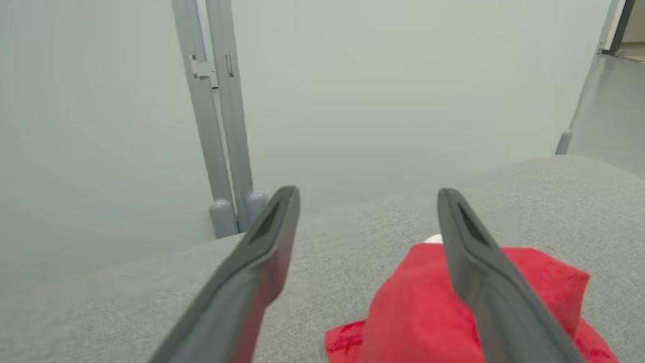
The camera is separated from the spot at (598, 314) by 28cm.
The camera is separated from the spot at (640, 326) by 27cm.
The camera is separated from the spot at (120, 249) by 66cm.
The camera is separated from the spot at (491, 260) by 7cm.
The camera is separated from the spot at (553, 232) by 39cm.
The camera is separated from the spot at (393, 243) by 38cm.
